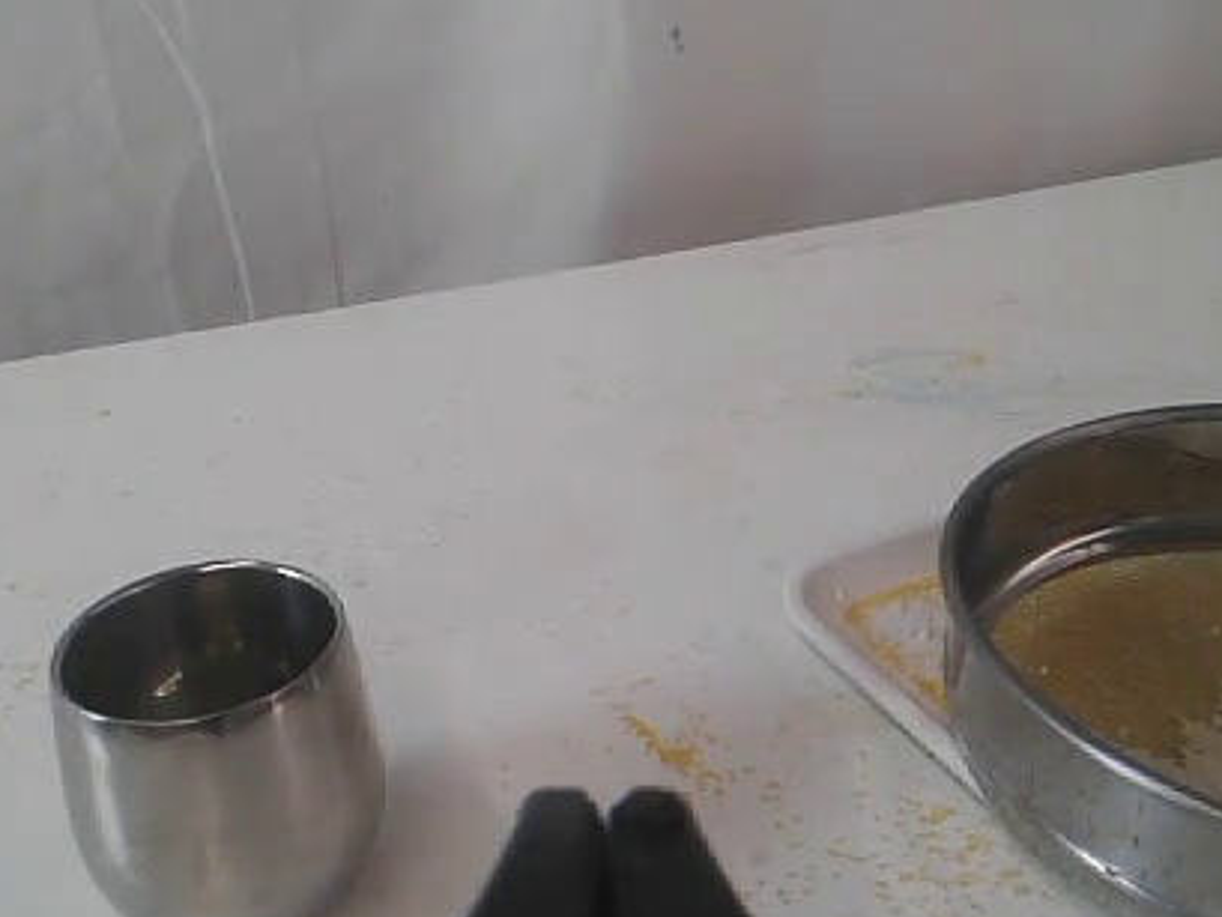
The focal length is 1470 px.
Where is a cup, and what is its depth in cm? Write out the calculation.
Position in the image: (219, 757)
Edges: (67, 794), (369, 718)
Size in the image = √((369 - 67)² + (794 - 718)²) = 311 px
Physical size ≈ 6.9 cm
Depth = focal length × physical size / size in the image = 1470 × 6.9 / 311 = 32.6 cm
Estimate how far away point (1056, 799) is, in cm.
33.6
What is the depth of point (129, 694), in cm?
36.0
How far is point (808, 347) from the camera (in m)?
0.65
